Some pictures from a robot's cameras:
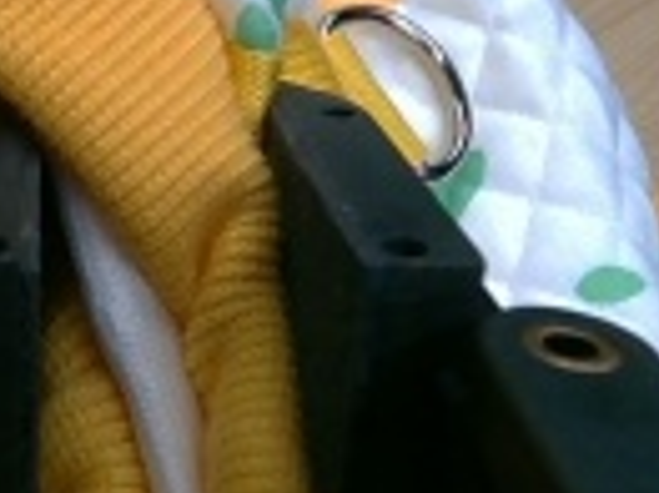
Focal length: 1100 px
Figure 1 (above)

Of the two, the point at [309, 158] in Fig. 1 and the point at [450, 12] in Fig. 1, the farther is the point at [450, 12] in Fig. 1.
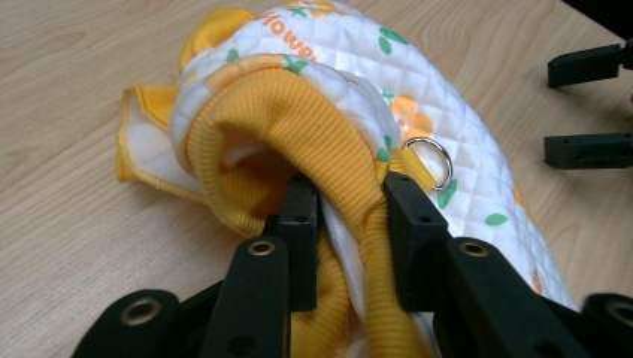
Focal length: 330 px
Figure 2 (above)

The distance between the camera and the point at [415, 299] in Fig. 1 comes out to 8 centimeters.
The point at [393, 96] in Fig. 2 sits 14 centimeters from the camera.
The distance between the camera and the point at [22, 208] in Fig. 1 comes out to 8 centimeters.
